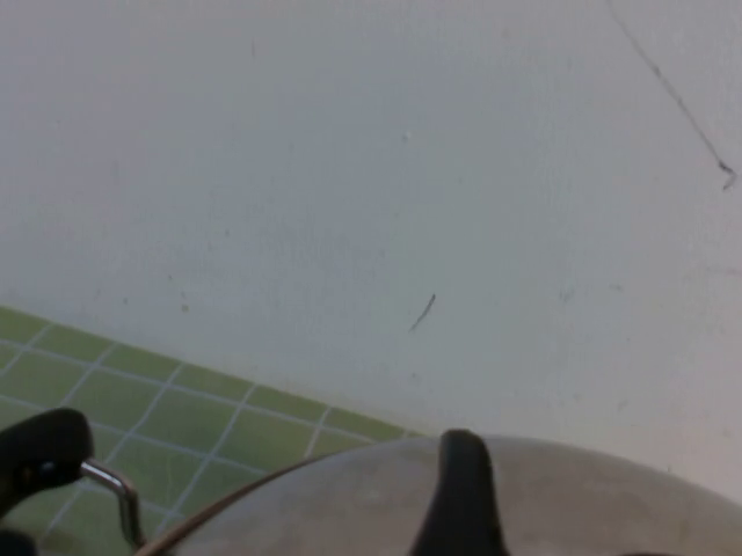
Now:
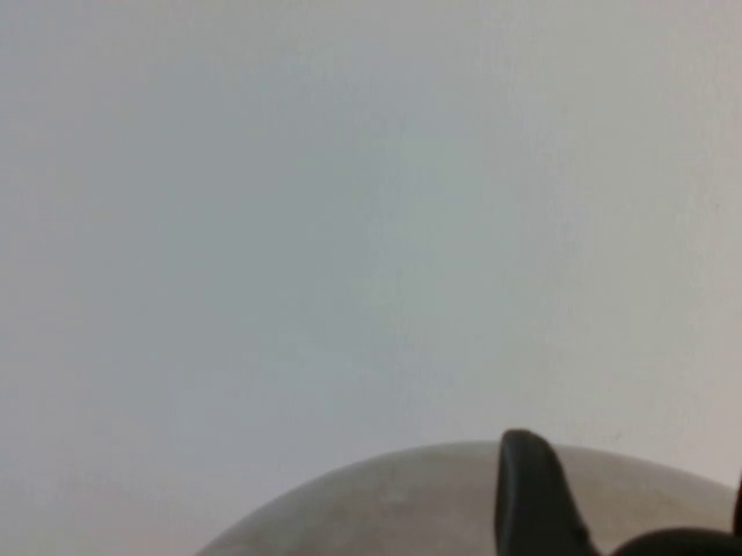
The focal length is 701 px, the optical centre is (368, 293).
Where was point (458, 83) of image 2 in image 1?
out of view
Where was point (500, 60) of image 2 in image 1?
out of view
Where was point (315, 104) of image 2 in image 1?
out of view
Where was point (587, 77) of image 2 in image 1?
out of view
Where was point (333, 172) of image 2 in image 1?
out of view
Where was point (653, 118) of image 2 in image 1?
out of view
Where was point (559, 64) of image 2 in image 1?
out of view
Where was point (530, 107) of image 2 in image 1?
out of view
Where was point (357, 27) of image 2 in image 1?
out of view
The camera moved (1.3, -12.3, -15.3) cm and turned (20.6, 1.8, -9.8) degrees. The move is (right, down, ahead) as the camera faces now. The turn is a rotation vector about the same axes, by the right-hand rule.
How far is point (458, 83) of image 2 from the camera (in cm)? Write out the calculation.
Match in image 1: out of view, so can't triangulate
Estimated depth ≈ 39.4 cm
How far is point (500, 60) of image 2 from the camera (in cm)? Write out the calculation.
Match in image 1: out of view, so can't triangulate
Estimated depth ≈ 38.8 cm
